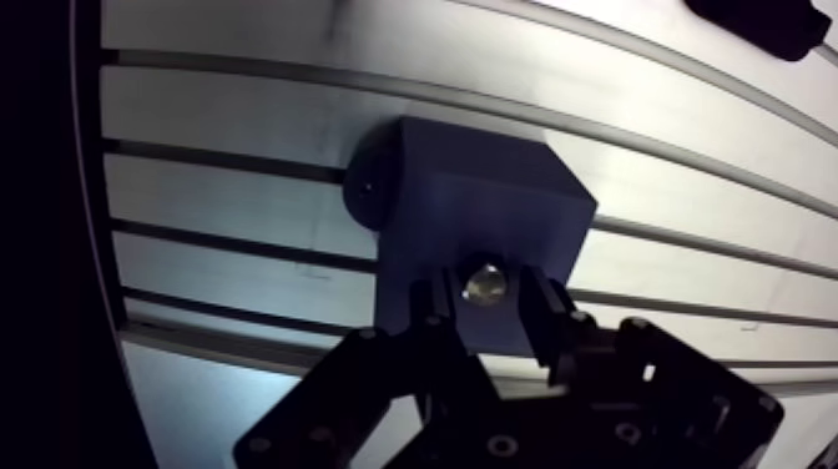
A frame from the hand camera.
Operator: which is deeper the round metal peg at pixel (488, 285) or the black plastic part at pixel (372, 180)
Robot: The black plastic part is the more distant one.
